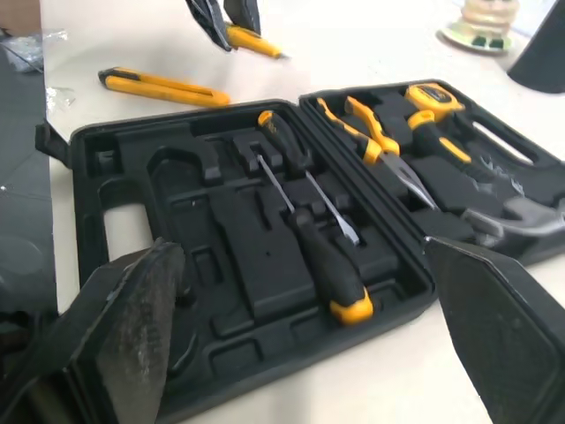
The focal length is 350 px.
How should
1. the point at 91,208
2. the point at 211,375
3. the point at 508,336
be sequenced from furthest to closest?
the point at 91,208, the point at 211,375, the point at 508,336

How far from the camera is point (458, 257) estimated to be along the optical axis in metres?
0.082

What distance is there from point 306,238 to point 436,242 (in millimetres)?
127

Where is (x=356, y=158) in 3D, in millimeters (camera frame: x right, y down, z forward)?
(57, -41, 270)

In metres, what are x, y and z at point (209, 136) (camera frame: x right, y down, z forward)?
(-0.064, -0.065, 0.303)

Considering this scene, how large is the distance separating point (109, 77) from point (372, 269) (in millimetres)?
337

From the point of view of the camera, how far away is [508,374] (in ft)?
0.214

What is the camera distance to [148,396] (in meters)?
0.069

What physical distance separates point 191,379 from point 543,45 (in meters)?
0.573

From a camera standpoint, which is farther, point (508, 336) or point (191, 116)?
point (191, 116)

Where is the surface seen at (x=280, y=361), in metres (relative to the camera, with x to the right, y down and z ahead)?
(-0.001, 0.070, 0.160)

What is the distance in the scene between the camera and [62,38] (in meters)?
0.449

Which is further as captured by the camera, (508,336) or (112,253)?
(112,253)

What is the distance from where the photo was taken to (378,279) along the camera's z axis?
0.696ft

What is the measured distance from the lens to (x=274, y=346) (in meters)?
0.179

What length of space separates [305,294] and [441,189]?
140 mm

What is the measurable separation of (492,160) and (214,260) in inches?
9.65

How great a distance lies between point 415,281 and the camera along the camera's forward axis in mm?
204

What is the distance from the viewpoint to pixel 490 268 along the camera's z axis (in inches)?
2.77

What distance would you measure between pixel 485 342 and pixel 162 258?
75 mm

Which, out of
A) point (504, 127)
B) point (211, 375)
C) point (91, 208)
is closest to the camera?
point (211, 375)

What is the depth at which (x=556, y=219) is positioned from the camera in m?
0.245
